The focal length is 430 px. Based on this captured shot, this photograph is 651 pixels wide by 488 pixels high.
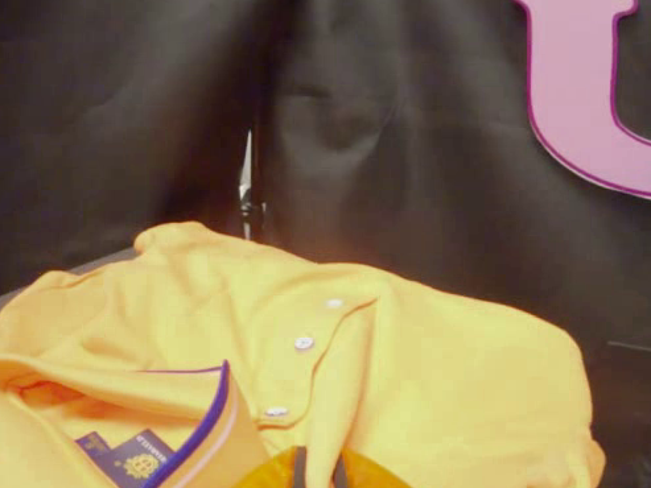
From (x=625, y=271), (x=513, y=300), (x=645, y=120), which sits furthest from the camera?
(x=513, y=300)

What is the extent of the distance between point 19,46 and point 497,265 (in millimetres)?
608

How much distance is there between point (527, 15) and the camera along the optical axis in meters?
0.395

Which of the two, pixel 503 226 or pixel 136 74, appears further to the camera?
pixel 503 226

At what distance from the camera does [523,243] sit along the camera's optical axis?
0.496m

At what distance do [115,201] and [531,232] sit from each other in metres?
0.476

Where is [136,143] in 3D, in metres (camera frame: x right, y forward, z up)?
(-0.195, 0.411, 0.124)

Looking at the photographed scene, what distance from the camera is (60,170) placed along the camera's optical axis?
0.361 m

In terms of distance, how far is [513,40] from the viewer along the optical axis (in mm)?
423

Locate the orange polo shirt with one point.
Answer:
(316, 383)

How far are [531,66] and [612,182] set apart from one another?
17.7cm

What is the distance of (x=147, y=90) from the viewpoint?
401 millimetres

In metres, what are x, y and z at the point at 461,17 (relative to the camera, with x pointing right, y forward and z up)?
(0.162, 0.441, 0.320)

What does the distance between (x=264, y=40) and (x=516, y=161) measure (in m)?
0.351

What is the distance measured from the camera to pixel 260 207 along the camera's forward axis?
580 mm

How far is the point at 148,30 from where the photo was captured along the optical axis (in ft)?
1.236

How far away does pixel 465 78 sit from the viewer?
47.1 centimetres

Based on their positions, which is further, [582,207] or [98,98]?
[582,207]
